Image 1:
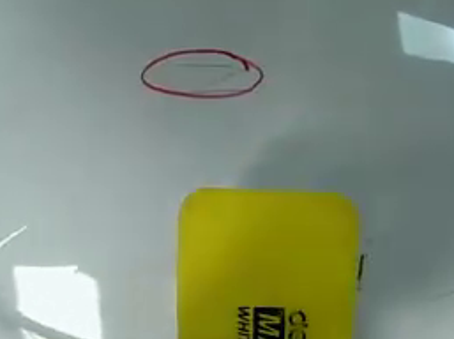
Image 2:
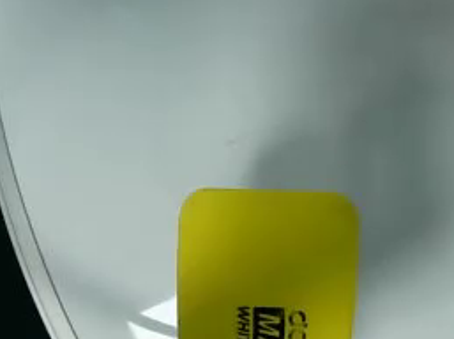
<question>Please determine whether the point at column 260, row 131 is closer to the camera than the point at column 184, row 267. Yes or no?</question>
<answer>no</answer>
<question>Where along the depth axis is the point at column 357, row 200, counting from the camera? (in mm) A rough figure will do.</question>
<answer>168 millimeters</answer>
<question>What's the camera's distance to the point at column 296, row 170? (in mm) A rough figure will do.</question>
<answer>173 millimeters</answer>
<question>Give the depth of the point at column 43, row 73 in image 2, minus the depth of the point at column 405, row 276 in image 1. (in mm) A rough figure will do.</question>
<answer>42 millimeters</answer>
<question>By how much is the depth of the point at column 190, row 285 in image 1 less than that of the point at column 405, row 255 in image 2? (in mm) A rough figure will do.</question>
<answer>74 millimeters</answer>
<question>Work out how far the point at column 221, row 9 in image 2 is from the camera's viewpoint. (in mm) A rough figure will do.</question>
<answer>186 millimeters</answer>
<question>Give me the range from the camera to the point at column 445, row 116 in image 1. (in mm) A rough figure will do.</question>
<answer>162 millimeters</answer>
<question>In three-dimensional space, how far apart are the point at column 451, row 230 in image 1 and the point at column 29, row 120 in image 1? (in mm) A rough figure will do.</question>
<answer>213 millimeters</answer>
